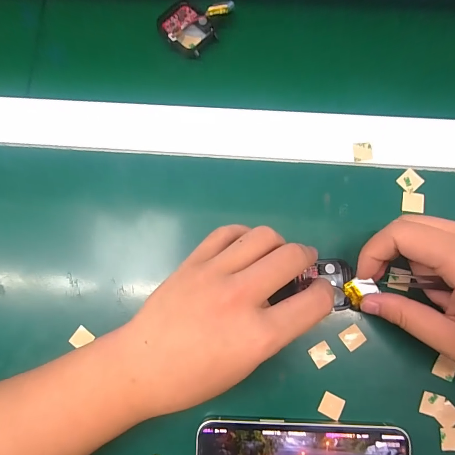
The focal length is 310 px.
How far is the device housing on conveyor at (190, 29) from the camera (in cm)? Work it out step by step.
Opposite edges: (160, 15), (200, 54)
True size ≈ 4.5 cm
Size in the image = √((200 - 160)² + (54 - 15)²) = 56 px
Depth = focal length × true size / size in the image = 310 × 4.5 / 56 = 24.9 cm
